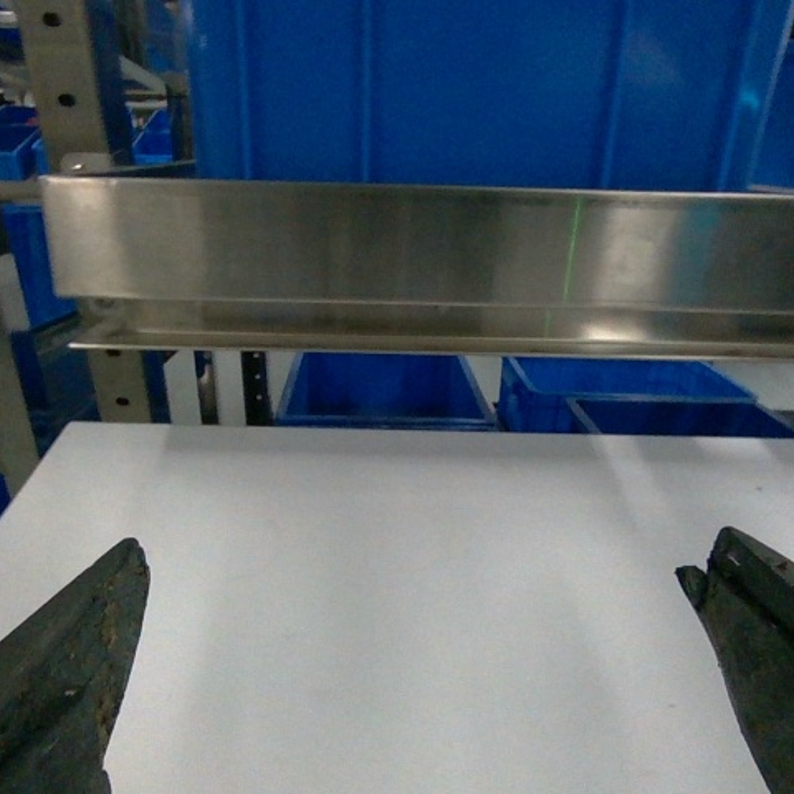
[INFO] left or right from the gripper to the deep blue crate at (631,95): right
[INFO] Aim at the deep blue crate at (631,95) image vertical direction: up
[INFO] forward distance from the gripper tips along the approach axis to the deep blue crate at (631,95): 32.9 cm
